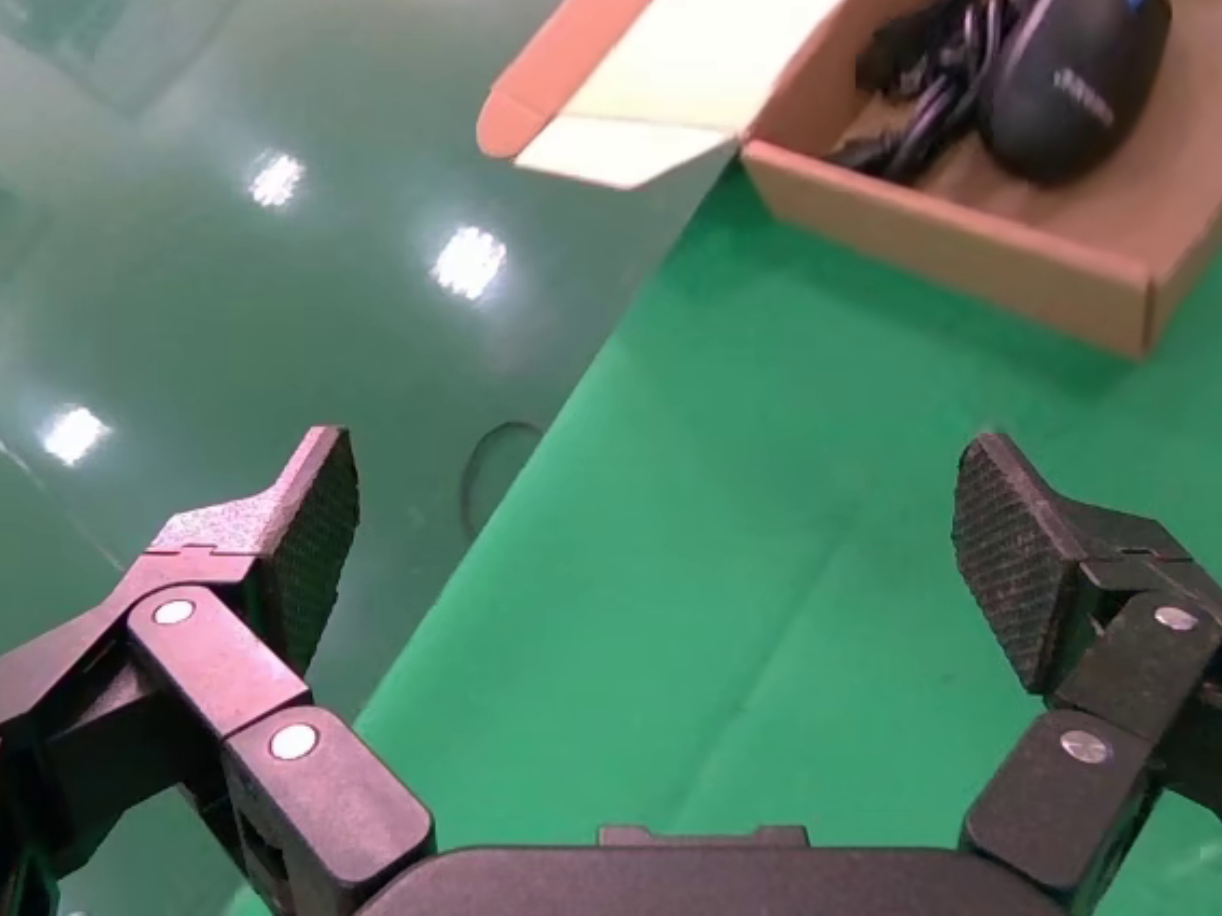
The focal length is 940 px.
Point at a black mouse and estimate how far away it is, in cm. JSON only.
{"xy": [1070, 80], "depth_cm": 37.8}
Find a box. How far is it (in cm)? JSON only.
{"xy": [688, 59], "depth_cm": 50.9}
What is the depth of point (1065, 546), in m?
0.122
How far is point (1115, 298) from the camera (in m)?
0.338
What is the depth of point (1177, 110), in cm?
38.5
